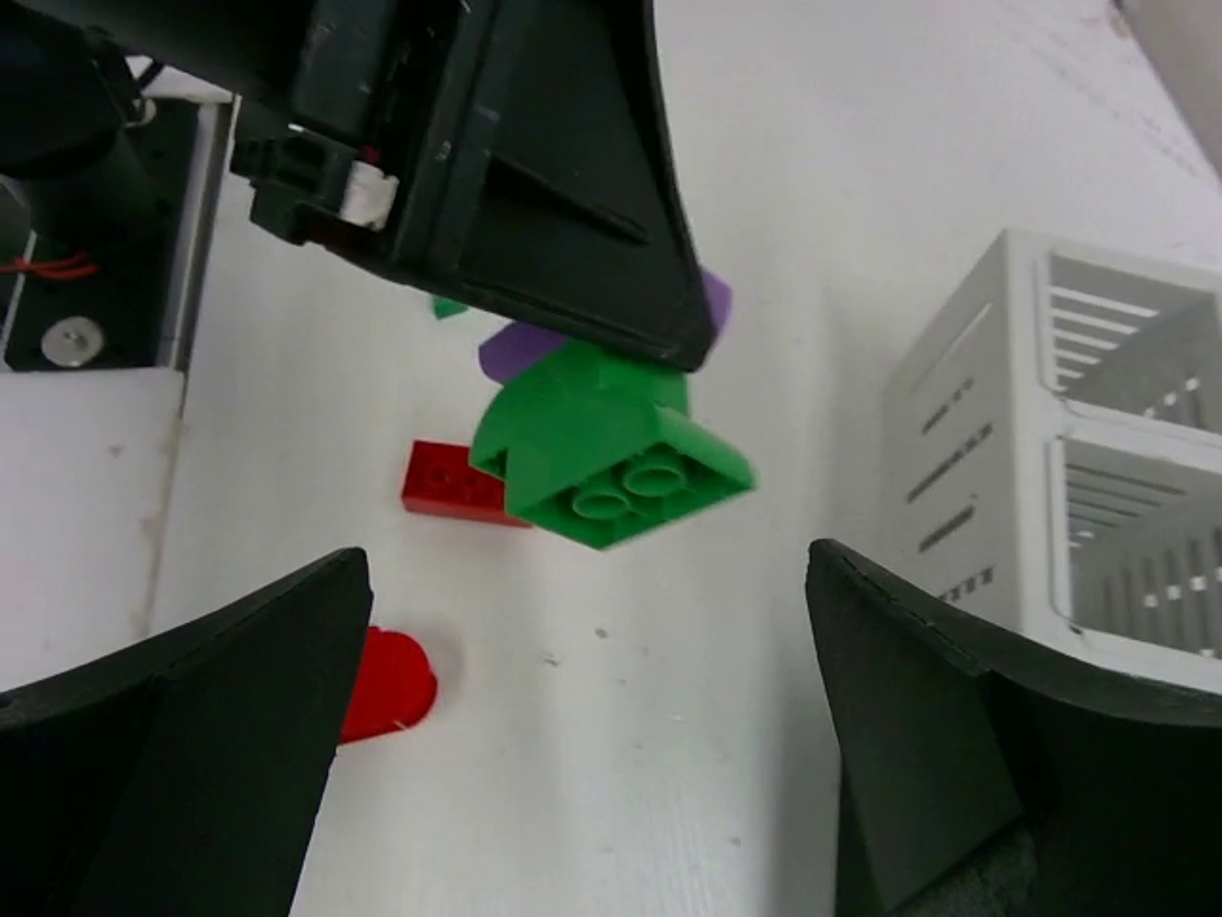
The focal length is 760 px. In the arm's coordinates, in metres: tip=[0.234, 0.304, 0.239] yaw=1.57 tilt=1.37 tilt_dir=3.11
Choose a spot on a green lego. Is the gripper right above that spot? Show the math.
Green lego: pixel (611, 459)
Where the gripper would land: (535, 732)
Offset right in the picture ≈ 0.005 m
Offset up in the picture ≈ 0.023 m
Picture right, in the arm's axes = (cos(yaw), sin(yaw)) = (cos(1.57), sin(1.57)) = (0.001, 1.000)
Picture up, in the arm's axes = (-sin(yaw), cos(yaw)) = (-1.000, 0.001)
Move = offset right × picture right + offset up × picture up = 0.005 × (0.001, 1.000) + 0.023 × (-1.000, 0.001) = (-0.023, 0.005) m
New position = tip + move = (0.234, 0.304) + (-0.023, 0.005) = (0.211, 0.309) m
Distance to move = √((-0.023)² + 0.005²) = 0.024 m
Lined up (within 0.02 m)? 0.024 ≥ 0.02, so no
